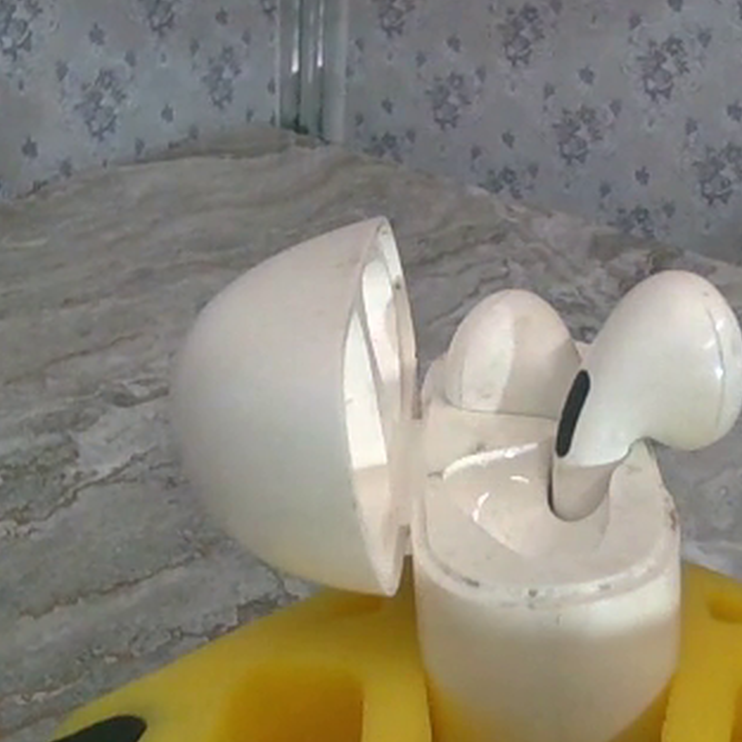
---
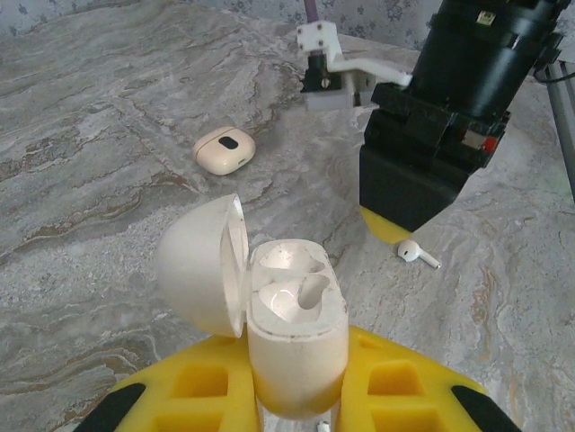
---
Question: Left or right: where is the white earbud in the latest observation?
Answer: right

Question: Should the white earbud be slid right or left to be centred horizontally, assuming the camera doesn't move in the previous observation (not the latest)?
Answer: left

